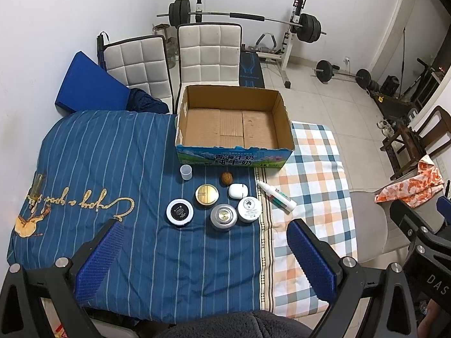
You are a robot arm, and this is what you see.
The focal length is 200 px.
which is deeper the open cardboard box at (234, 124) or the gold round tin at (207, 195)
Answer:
the open cardboard box
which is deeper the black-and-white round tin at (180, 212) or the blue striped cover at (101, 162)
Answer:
the blue striped cover
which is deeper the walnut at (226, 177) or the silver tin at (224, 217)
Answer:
the walnut
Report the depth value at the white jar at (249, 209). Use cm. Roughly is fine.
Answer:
about 50 centimetres
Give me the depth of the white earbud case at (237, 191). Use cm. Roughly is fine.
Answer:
about 53 centimetres
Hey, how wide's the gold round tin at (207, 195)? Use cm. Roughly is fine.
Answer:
about 6 centimetres
